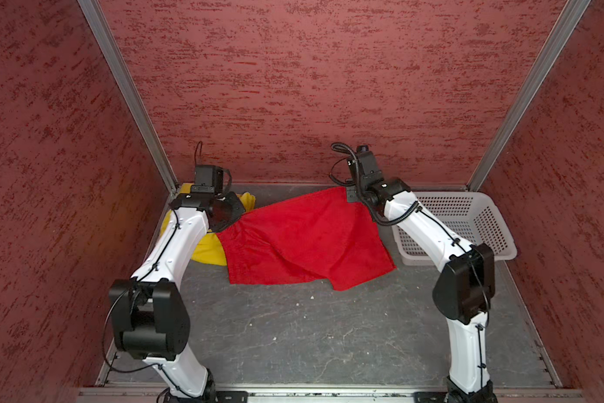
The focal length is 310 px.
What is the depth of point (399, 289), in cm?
96.4
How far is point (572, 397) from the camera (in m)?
0.789
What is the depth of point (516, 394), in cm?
79.3
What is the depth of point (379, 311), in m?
0.924
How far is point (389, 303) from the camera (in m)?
0.936
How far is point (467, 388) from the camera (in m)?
0.639
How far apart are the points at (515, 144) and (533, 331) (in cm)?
59.2
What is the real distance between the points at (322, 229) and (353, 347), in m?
0.340
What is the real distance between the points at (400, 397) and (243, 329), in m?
0.442
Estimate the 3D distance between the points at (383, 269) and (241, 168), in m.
0.645
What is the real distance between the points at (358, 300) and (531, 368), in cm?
47.6
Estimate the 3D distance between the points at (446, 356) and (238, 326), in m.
0.569
